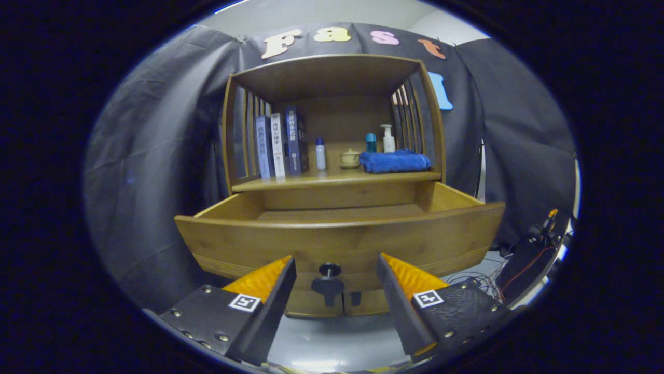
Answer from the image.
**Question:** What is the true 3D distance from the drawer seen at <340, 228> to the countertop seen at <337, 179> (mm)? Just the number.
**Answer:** 228

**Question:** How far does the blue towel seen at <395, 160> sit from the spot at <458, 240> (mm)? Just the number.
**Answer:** 291

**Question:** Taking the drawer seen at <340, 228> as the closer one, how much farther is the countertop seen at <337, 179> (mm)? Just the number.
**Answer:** 216

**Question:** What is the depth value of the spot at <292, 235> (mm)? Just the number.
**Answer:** 162

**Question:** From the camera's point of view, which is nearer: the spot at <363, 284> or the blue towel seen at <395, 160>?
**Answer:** spot at <363, 284>

